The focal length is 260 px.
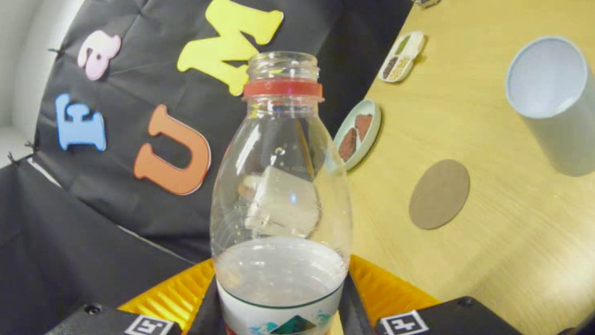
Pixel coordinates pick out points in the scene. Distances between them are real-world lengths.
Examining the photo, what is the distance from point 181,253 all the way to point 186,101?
0.666m

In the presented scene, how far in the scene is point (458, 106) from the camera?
1.107ft

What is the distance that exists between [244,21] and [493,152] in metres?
0.828

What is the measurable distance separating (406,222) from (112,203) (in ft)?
3.533

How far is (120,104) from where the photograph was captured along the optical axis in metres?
0.838

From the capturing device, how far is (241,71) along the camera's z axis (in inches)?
30.88

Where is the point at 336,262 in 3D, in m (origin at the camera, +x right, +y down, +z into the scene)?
(0.016, 0.043, 0.098)

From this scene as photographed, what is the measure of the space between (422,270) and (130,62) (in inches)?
43.97

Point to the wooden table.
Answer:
(528,241)

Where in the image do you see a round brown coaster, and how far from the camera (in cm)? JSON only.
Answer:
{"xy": [439, 194], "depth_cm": 30.2}

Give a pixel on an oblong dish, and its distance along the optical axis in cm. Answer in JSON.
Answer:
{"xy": [402, 56], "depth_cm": 55.0}

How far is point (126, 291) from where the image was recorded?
684 millimetres

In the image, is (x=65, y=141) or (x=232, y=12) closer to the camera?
(x=232, y=12)

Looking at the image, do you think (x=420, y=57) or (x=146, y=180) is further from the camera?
(x=146, y=180)

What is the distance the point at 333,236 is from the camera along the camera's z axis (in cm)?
9.7

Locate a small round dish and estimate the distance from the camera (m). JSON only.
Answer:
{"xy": [362, 133], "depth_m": 0.552}

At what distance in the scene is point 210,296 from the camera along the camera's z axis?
10.2 cm

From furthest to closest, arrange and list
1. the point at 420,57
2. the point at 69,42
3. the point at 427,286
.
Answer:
the point at 69,42, the point at 420,57, the point at 427,286

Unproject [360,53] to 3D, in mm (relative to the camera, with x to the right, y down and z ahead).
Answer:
(205, -406, 745)

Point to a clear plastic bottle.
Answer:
[282,209]

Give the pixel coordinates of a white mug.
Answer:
[560,104]

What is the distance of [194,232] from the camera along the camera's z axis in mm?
924

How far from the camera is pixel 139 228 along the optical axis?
916 mm
